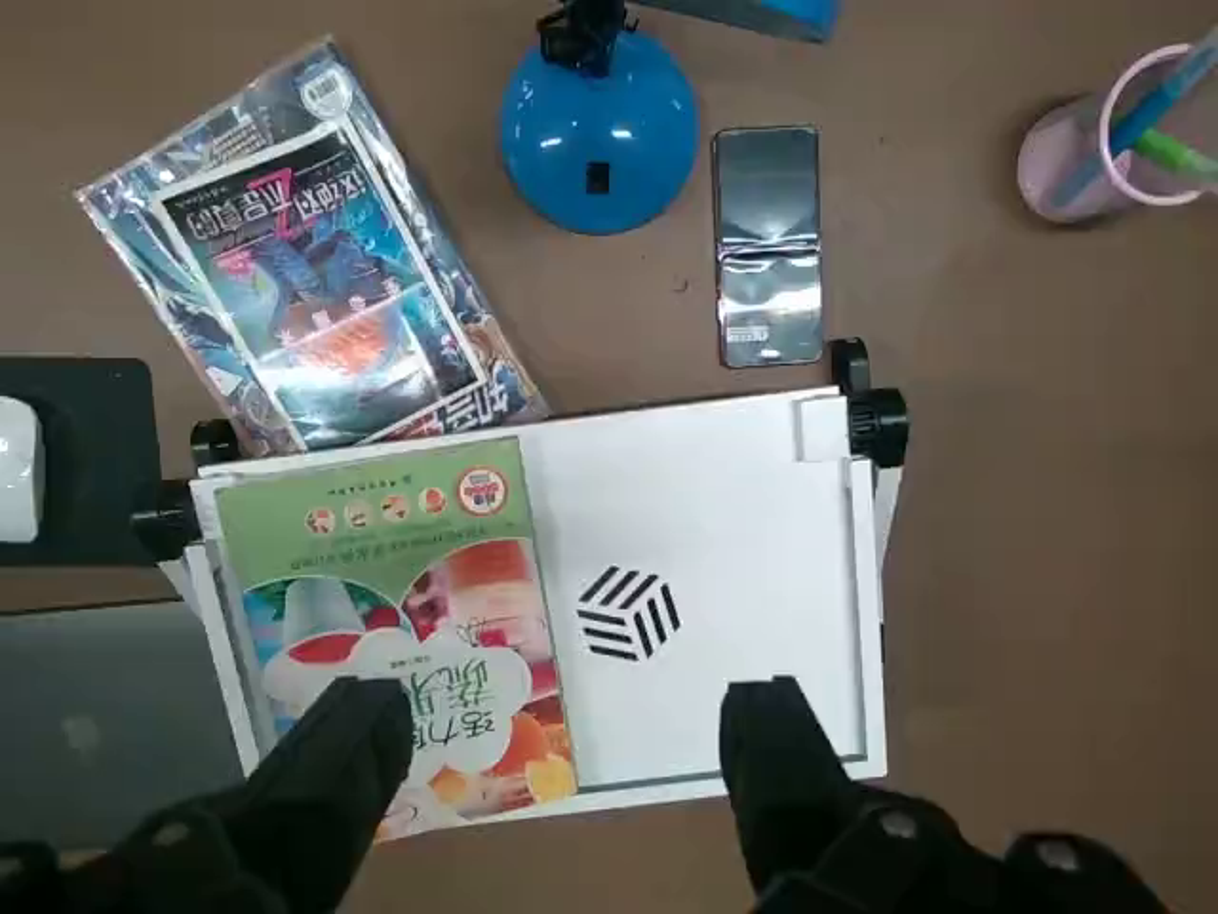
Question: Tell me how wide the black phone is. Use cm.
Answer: 7.6

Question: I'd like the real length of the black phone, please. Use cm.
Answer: 16.8

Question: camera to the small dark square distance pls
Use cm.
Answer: 49.6

